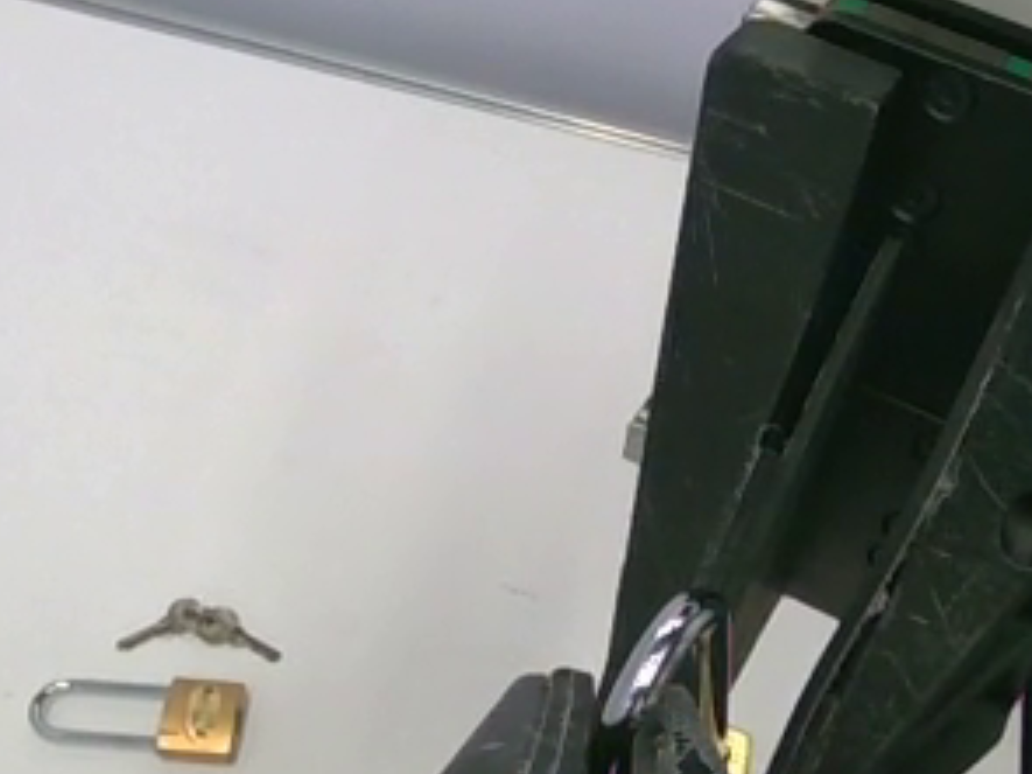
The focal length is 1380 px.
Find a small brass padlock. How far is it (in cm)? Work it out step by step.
Pixel: (204, 712)
Opposite edges: (33, 721), (243, 721)
Size in the image = 243 - 33 = 210 px
Actual size ≈ 7.5 cm
Distance from the camera = focal length · actual size / size in the image = 1380 · 7.5 / 210 = 49.3 cm
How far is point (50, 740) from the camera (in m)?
0.49
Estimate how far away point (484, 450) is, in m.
0.60
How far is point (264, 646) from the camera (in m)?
0.52
